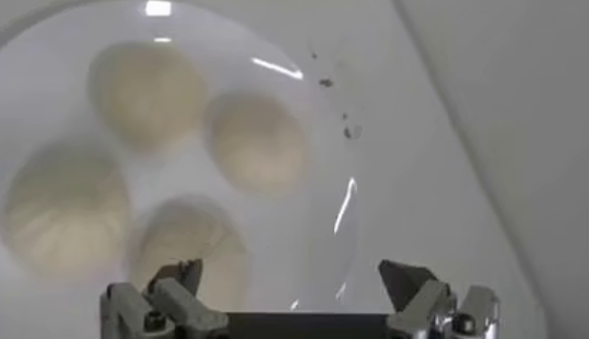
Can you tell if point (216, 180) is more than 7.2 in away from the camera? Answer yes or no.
yes
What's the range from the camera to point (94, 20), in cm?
35 cm
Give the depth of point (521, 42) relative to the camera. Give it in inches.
19 in
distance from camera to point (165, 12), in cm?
38 cm
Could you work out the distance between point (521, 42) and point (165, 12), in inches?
13 in
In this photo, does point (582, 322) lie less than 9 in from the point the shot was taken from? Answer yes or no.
no
